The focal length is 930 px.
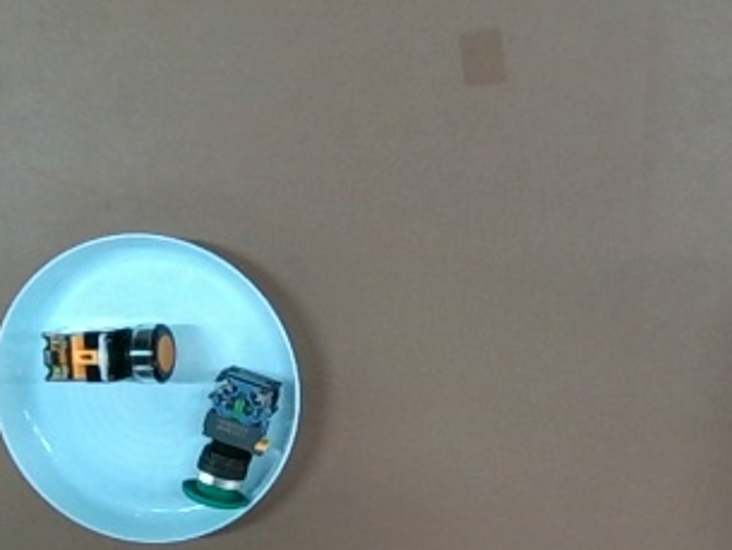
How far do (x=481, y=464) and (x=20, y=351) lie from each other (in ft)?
0.93

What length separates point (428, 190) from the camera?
54.3 cm

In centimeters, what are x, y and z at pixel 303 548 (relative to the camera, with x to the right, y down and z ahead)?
(-3.8, 16.8, 56.6)

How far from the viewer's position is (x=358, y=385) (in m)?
0.56

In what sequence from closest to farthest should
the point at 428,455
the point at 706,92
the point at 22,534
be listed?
the point at 706,92, the point at 428,455, the point at 22,534

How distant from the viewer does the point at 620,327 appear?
530 millimetres

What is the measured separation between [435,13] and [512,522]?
29.9 cm

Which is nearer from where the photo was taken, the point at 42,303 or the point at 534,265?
the point at 534,265

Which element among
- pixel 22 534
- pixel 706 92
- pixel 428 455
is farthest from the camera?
pixel 22 534

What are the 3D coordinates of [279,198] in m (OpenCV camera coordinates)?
(-0.049, -0.044, 0.557)

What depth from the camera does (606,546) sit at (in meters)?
0.54

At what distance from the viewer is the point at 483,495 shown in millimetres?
547

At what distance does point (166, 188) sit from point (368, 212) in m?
0.12

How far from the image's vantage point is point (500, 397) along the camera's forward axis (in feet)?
1.78

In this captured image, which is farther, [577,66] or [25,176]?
[25,176]

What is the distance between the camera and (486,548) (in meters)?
0.55

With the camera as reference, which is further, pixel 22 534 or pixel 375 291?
pixel 22 534

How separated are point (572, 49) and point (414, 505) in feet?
0.92

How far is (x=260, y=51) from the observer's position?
55.3cm

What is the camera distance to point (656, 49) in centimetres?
51.9

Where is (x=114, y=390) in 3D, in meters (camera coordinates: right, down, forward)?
(-0.152, 0.071, 0.576)

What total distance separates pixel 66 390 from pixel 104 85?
183 mm

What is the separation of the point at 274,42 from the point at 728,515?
1.256 ft
